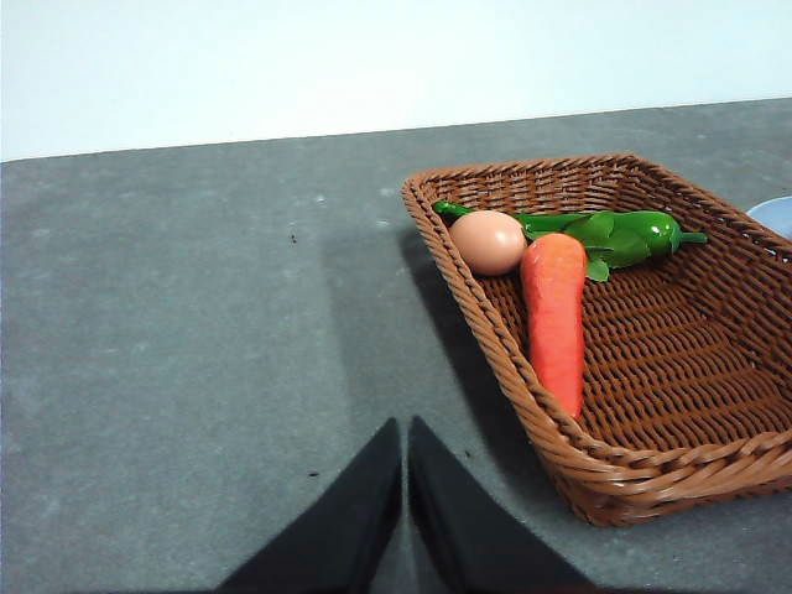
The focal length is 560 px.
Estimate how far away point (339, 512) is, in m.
0.082
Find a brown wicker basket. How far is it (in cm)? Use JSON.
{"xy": [693, 410], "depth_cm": 28.1}
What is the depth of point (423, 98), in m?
0.726
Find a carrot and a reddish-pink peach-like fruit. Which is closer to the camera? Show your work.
Carrot: pixel (557, 316), depth: about 29.9 cm
Reddish-pink peach-like fruit: pixel (489, 241), depth: about 36.6 cm
Comparison: 29.9 < 36.6
Closer: carrot
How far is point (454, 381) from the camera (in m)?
0.319
